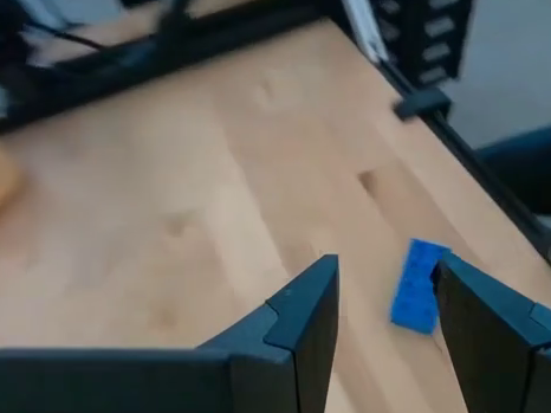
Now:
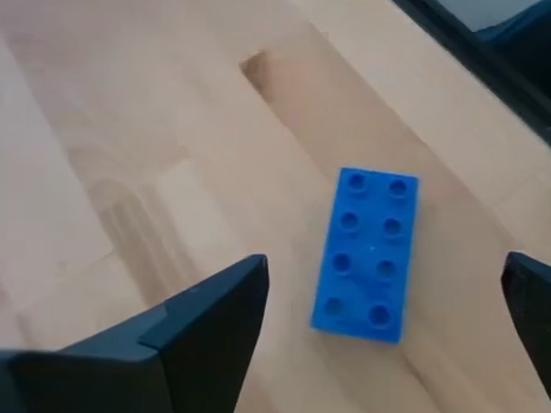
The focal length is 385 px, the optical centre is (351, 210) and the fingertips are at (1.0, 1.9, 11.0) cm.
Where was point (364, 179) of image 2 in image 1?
[422, 245]
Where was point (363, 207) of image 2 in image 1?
[421, 259]
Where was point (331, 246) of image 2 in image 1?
[405, 276]
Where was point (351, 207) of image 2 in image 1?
[415, 258]
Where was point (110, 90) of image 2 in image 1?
[286, 183]
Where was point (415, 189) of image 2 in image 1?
[449, 253]
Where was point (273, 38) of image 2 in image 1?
[377, 164]
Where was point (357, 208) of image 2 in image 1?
[418, 259]
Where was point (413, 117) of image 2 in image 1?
[452, 216]
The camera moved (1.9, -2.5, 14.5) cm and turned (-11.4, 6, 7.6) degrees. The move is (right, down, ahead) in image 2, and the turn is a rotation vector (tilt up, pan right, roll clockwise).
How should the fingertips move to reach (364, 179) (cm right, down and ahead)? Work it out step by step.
Same point in image 1: (422, 245)
Lens distortion: small
Without the rotation = (422, 245) rotated by (11.4, -6, -7.6) degrees = (380, 161)
Disparity in y = 161 − 179 = -18 px
Pixels from centre = 161 − 210 = -49 px
Depth = (focal length × move down − pixels from centre × move ahead) ÷ disparity = (385 × (-2.5) − (-49) × 14.5) ÷ (-18) = (-962.5 − (-710.5)) ÷ (-18) = -252 ÷ (-18) = 14.0 cm
Right of the camera = (x − centre x) × depth ÷ focal length = (364 − 351) × 14.0 ÷ 385 = 0.5 cm
Down from the camera = (y − centre y) × depth ÷ focal length = (179 − 210) × 14.0 ÷ 385 = -1.1 cm
From the fingertips = (right, down, depth) − fingertips = (0.5, -1.1, 14.0) − (1.0, 1.9, 11.0) = (-0.5, -3.0, 3.0) cm
Between the fingers? no
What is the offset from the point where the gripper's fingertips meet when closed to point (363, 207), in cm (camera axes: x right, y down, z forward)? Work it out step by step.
Same point in image 1: (421, 259)
Lens distortion: small
Without the rotation = (421, 259) rotated by (11.4, -6, -7.6) degrees = (381, 175)
Disparity in y = 175 − 207 = -32 px
Pixels from centre = 175 − 210 = -35 px
Depth = (focal length × move down − pixels from centre × move ahead) ÷ disparity = (385 × (-2.5) − (-35) × 14.5) ÷ (-32) = (-962.5 − (-507.5)) ÷ (-32) = -455 ÷ (-32) = 14.2 cm
Right of the camera = (x − centre x) × depth ÷ focal length = (363 − 351) × 14.2 ÷ 385 = 0.4 cm
Down from the camera = (y − centre y) × depth ÷ focal length = (207 − 210) × 14.2 ÷ 385 = -0.1 cm
From the fingertips = (right, down, depth) − fingertips = (0.4, -0.1, 14.2) − (1.0, 1.9, 11.0) = (-0.6, -2.0, 3.2) cm
Between the fingers? no
